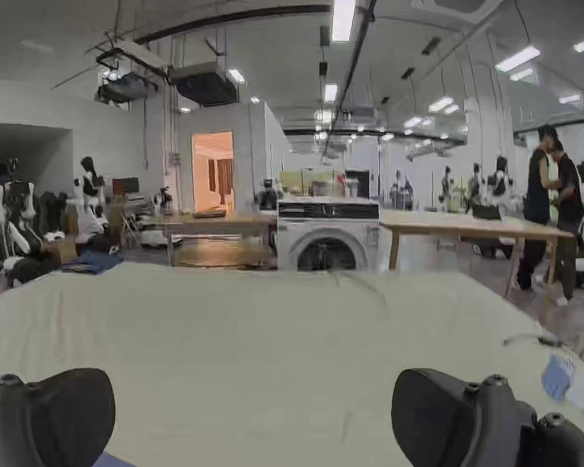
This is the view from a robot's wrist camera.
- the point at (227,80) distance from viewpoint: 525 centimetres
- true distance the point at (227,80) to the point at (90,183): 389 centimetres
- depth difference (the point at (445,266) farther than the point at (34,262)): 140 centimetres
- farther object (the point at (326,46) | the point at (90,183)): the point at (326,46)
